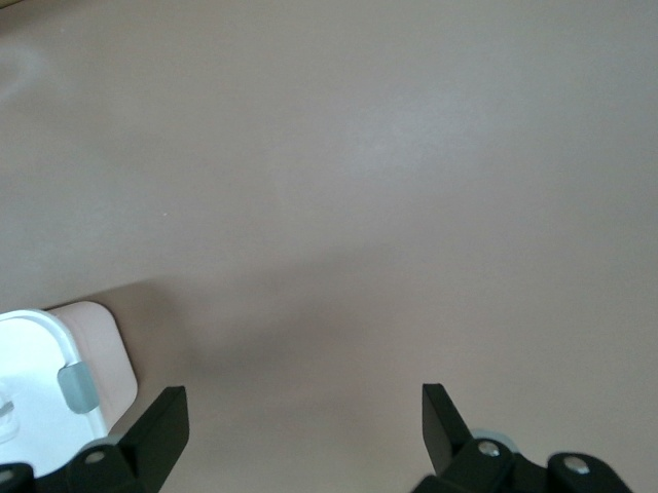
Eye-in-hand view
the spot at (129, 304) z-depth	653 mm
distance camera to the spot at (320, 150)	596 mm
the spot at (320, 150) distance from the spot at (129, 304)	402 mm
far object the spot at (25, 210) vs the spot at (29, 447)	the spot at (25, 210)
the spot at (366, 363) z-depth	643 mm
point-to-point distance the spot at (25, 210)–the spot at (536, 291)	823 mm
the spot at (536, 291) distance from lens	607 mm
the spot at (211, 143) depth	605 mm
